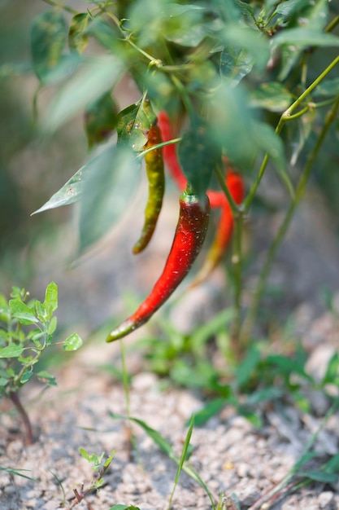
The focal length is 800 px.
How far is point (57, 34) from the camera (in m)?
0.400
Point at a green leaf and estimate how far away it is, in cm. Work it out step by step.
Position in the image: (106, 195)
Endpoints: (80, 254), (126, 149)
Size in the image = √((126 − 80)² + (254 − 149)²) = 115 px
Actual size ≈ 4.4 cm
Distance from the camera = focal length × actual size / size in the image = 800 × 4.4 / 115 = 30.6 cm
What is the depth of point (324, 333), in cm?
53.0
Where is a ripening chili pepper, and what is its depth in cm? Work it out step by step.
Position in the image: (175, 261)
Endpoints: (111, 340), (207, 197)
Size in the image = √((207 − 111)² + (340 − 197)²) = 172 px
Actual size ≈ 7.9 cm
Distance from the camera = focal length × actual size / size in the image = 800 × 7.9 / 172 = 36.7 cm
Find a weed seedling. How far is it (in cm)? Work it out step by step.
Position in the image: (96, 480)
Endpoints: (70, 509), (103, 451)
Size in the image = √((103 − 70)² + (509 − 451)²) = 67 px
Actual size ≈ 3.0 cm
Distance from the camera = focal length × actual size / size in the image = 800 × 3.0 / 67 = 35.8 cm
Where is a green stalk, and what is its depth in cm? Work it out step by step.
Position in the image: (236, 264)
Endpoints: (218, 166), (239, 358)
Size in the image = √((239 − 218)² + (358 − 166)²) = 193 px
Actual size ≈ 10.4 cm
Distance from the camera = focal length × actual size / size in the image = 800 × 10.4 / 193 = 43.1 cm
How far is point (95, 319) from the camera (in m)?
0.564
